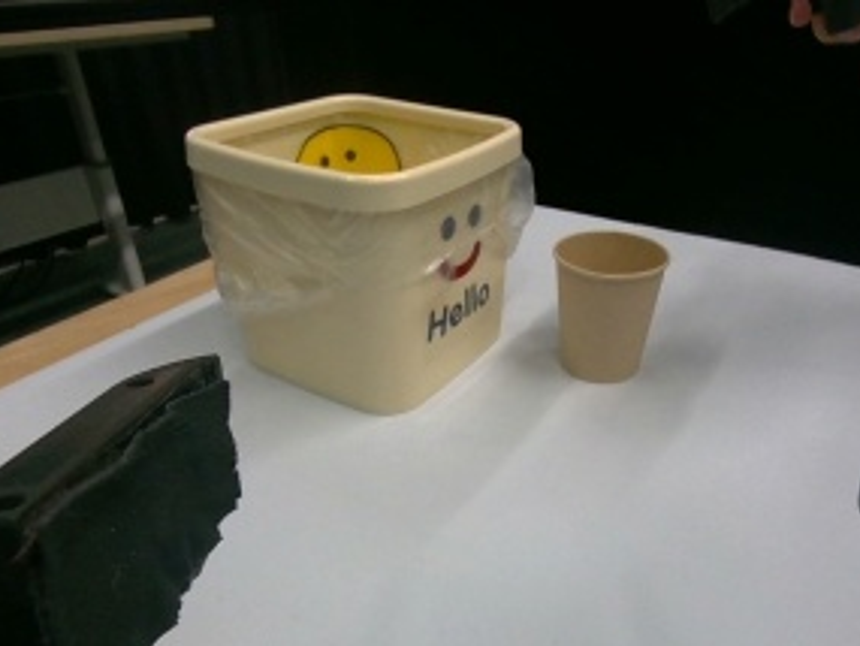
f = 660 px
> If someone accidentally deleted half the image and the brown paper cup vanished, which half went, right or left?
right
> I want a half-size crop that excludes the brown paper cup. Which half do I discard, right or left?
right
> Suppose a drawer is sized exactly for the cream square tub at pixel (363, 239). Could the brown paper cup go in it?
yes
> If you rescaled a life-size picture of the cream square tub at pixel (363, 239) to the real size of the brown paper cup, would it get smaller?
yes
